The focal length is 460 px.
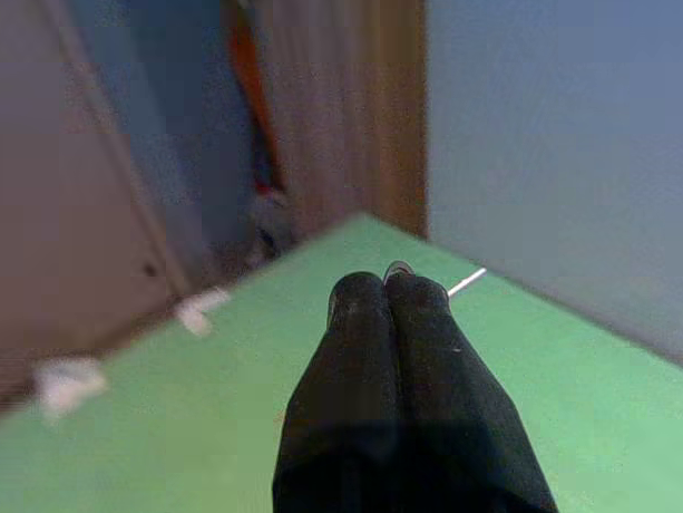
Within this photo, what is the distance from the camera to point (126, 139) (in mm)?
962

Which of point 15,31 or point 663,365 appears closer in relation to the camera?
point 663,365

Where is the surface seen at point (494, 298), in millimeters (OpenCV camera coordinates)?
(142, 39, 421)

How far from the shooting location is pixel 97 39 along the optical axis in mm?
877

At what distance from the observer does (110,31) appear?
2.900 ft

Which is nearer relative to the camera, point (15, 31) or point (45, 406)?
point (45, 406)

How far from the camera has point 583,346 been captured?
36.6 centimetres

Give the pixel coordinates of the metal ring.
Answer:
(398,267)

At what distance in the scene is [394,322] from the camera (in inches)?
3.03

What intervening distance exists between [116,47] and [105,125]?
0.502 feet

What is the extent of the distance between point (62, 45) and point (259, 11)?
374mm

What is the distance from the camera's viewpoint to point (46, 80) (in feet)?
2.809

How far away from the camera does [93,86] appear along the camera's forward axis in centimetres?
89.6

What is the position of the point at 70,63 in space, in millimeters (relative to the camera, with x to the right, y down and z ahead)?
(-514, -368, 868)

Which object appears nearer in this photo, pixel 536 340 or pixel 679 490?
pixel 679 490

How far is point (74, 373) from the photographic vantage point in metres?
0.409

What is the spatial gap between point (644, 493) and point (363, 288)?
0.294m

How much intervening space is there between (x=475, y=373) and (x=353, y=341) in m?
0.018
